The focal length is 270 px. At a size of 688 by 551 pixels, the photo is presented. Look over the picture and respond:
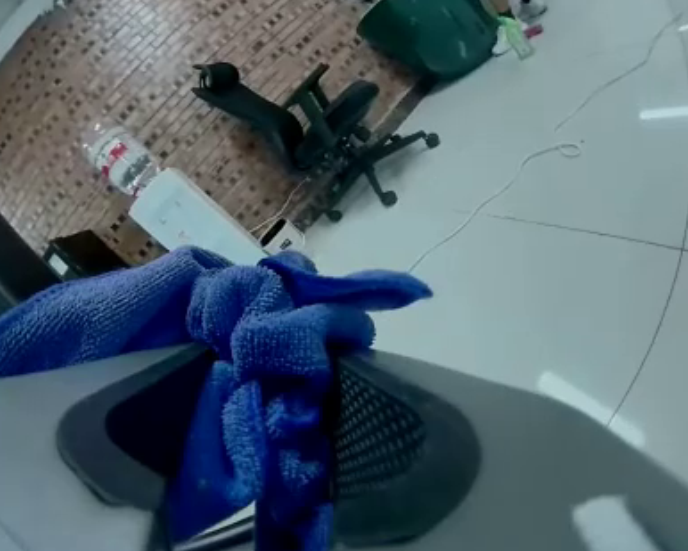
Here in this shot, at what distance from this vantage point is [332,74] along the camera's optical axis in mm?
1490

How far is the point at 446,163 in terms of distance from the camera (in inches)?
42.01

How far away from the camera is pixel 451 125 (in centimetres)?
120.5

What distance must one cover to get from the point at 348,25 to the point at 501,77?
1.096 m

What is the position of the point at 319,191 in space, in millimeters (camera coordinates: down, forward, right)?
(-528, 1667, -141)

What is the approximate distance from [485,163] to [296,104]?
77.2 cm

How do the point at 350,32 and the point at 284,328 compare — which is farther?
the point at 350,32

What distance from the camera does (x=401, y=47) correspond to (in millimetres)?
1351

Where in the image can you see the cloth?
(262, 409)

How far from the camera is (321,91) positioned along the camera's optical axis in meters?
1.368

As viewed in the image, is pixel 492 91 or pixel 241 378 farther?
pixel 492 91

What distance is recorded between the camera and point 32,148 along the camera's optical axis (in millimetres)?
822

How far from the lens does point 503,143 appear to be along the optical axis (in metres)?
0.875

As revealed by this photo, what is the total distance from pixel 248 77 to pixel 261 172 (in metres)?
0.613

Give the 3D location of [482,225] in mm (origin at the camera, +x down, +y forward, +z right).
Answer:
(-128, 772, 402)

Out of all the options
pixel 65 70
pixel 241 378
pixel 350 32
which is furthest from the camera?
pixel 350 32

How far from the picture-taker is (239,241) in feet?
4.000

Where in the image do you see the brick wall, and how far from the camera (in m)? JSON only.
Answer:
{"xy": [150, 15], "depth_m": 0.857}

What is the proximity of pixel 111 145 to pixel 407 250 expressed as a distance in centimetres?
141.8
